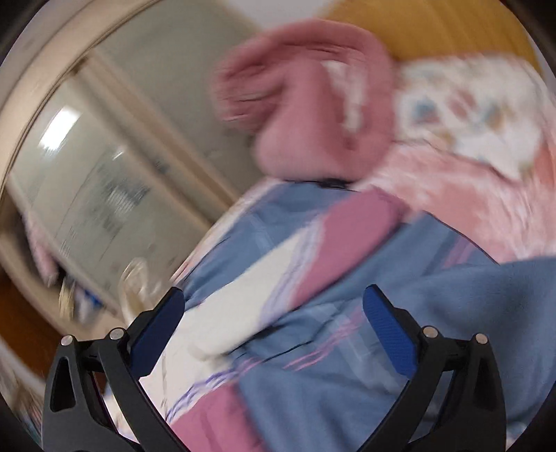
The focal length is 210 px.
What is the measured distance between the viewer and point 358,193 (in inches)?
14.39

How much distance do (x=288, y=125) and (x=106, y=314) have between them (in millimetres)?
1562

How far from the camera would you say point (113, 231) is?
0.94m

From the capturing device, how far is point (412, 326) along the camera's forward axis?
2.74 inches

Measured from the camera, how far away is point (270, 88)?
557 millimetres

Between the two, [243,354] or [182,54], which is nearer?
[243,354]

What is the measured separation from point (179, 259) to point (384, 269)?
1103 mm

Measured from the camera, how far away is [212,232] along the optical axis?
1.01 metres

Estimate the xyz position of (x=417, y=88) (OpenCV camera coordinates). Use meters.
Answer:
(0.390, -0.379, 0.396)

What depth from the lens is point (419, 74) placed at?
16.18 inches

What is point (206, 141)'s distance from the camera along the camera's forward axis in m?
1.01

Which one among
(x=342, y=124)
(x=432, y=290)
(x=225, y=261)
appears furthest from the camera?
(x=225, y=261)

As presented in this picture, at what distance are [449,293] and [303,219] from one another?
37.1 cm

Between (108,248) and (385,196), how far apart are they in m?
1.30

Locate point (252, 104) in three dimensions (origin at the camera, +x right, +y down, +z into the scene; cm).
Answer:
(-7.0, -38.2, 59.0)

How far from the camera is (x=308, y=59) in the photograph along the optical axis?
0.51 meters

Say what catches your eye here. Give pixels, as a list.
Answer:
- floral pillow (469, 104)
- sheet (452, 313)

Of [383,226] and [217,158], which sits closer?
[383,226]
